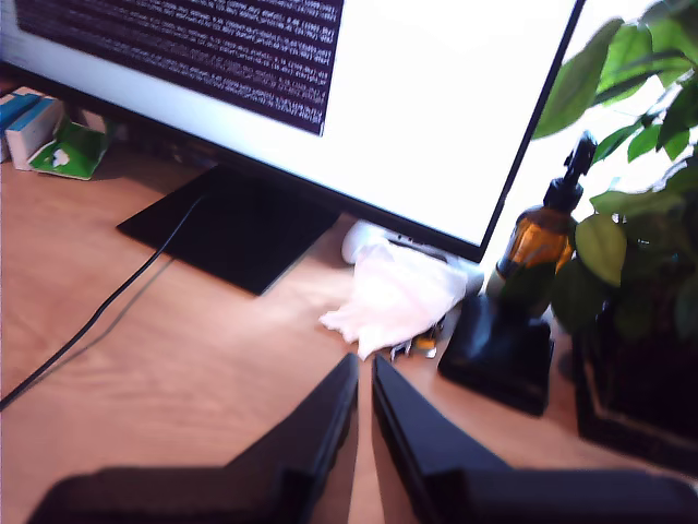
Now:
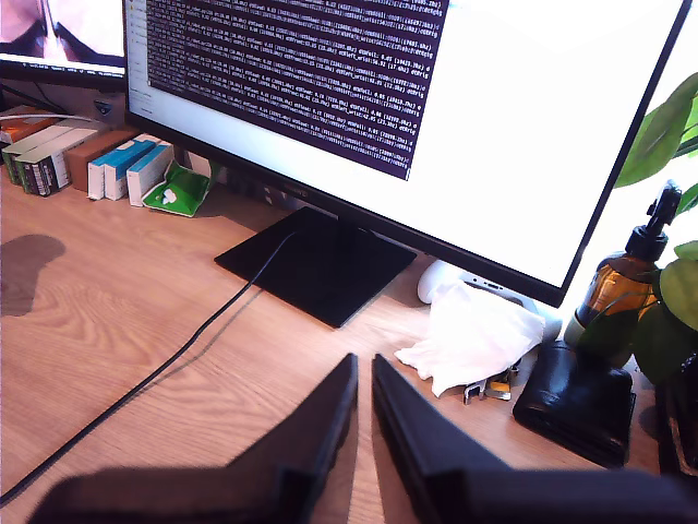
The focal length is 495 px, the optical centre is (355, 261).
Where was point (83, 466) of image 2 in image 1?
out of view
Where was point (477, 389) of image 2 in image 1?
[403, 349]
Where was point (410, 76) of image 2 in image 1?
[319, 20]
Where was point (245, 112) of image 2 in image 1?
[135, 60]
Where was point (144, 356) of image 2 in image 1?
[39, 340]
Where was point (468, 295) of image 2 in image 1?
[391, 255]
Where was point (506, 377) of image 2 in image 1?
[431, 334]
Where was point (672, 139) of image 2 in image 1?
[588, 89]
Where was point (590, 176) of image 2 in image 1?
[508, 128]
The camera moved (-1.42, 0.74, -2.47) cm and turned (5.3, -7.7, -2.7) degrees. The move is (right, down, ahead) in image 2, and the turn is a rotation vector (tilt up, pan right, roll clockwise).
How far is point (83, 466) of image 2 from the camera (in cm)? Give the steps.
In image 1: out of view, so can't triangulate
Estimated depth ≈ 37.1 cm
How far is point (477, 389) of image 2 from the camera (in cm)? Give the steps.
In image 1: (403, 349)
Lens distortion: small
Corrected for the turn = (403, 349) rotated by (-5.3, 7.7, 2.7) degrees = (468, 404)
Disparity in y = 404 - 389 = 15 px
Pixels from centre = 404 - 261 = 143 px
Depth = (focal length * move down - pixels from centre * move ahead) / disparity = (495 * 0.74 - 143 * (-2.47)) / 15 = (366.3 - (-353.21)) / 15 = 719.51 / 15 = 48.0 cm
